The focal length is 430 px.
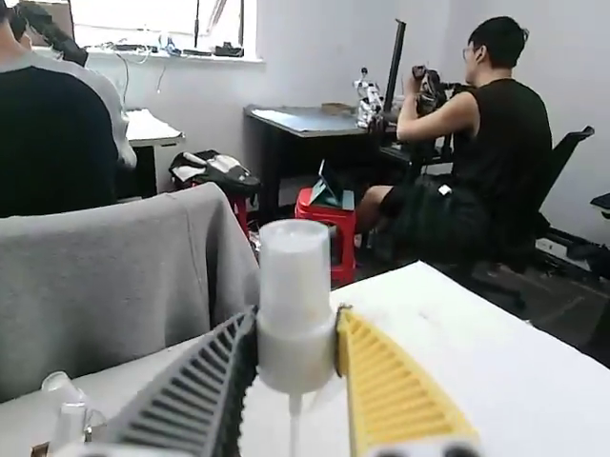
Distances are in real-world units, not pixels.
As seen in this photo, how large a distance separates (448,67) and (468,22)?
0.282 meters

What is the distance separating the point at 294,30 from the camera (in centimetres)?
224.2

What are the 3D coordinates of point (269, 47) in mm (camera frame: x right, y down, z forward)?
(-189, -929, 2197)

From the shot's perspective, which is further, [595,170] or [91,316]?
[595,170]

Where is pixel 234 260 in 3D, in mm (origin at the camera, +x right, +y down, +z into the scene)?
(-103, 45, 617)

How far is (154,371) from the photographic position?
53.4 cm

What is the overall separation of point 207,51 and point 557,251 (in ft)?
7.015

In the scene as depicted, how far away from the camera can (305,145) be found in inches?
89.39

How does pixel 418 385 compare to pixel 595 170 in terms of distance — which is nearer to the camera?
pixel 418 385

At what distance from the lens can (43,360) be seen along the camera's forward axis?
498 millimetres

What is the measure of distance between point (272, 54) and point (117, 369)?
2.001 meters

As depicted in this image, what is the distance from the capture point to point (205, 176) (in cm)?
201.1

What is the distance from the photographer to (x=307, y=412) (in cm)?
49.3

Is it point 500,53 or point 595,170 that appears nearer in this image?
point 500,53

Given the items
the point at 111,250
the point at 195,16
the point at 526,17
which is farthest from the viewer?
the point at 526,17

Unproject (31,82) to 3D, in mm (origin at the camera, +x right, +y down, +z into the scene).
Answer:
(-452, -242, 709)

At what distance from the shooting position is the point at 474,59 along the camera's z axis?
1643mm

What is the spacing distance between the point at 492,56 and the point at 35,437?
5.668 feet

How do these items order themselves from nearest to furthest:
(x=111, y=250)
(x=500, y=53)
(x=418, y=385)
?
(x=418, y=385), (x=111, y=250), (x=500, y=53)

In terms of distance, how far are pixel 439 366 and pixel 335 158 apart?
179.7 centimetres

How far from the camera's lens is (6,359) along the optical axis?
0.472 meters

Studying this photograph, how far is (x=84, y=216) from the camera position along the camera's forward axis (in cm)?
47.7

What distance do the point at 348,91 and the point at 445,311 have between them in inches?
82.98
